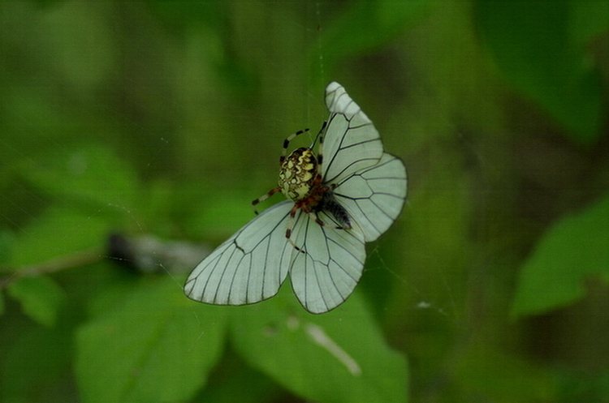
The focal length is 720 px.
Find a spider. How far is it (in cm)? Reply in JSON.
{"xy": [307, 186], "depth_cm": 15.5}
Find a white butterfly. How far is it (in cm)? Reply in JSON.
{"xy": [311, 220], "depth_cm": 16.0}
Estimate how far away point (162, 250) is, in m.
0.212
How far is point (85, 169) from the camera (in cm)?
21.3
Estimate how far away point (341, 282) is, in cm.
15.2
